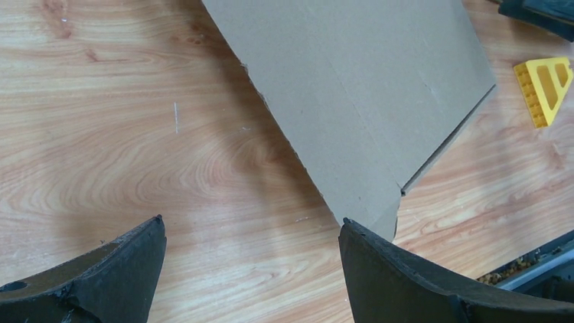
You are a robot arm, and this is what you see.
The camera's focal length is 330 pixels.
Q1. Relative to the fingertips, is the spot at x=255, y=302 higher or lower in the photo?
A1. lower

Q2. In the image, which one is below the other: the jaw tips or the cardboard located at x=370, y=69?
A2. the jaw tips

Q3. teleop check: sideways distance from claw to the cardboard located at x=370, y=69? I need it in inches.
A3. right 3.3 in

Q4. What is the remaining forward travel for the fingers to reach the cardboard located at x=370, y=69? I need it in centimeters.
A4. 13.7 cm

